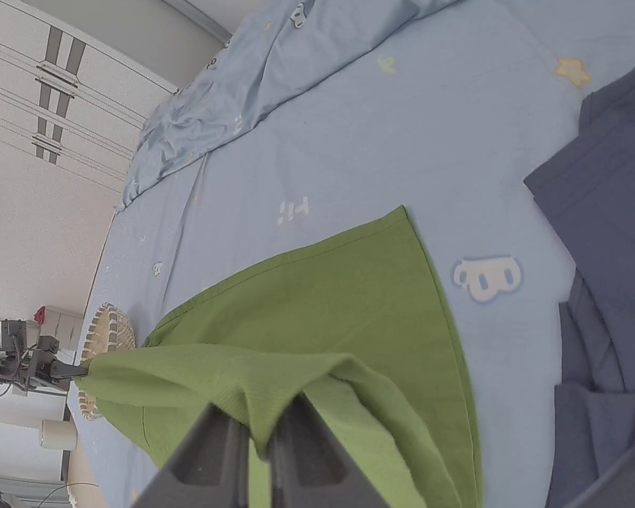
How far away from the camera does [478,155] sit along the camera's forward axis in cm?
22.8

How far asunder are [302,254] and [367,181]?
0.105 meters

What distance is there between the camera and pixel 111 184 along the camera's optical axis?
1851mm

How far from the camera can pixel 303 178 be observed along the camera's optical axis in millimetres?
356

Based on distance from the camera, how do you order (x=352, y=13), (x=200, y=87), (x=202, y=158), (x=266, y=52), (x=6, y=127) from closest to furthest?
1. (x=352, y=13)
2. (x=266, y=52)
3. (x=202, y=158)
4. (x=200, y=87)
5. (x=6, y=127)

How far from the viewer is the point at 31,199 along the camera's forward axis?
5.750 feet

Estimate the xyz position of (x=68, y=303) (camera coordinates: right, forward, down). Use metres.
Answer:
(-2.872, 2.385, 0.640)

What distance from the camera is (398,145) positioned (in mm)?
284

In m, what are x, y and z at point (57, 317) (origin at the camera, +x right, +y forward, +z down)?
(-2.832, 2.179, 0.785)

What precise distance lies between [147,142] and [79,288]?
293.1 cm

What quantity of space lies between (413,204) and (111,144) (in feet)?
6.184

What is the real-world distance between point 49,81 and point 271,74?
1410 mm

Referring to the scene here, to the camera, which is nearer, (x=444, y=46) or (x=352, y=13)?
(x=444, y=46)

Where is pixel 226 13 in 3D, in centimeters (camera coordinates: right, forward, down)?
(-40.6, 108.5, -125.8)

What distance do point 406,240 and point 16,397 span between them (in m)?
4.092

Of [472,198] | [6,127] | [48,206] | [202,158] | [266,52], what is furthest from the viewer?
[48,206]

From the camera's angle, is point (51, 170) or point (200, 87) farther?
point (51, 170)

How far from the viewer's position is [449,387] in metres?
0.188

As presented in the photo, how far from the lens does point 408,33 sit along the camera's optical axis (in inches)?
12.49

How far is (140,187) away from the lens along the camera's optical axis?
2.779 ft

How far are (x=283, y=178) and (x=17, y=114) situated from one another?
205.4 cm

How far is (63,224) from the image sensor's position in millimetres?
2150

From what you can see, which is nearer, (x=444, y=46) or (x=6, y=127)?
(x=444, y=46)
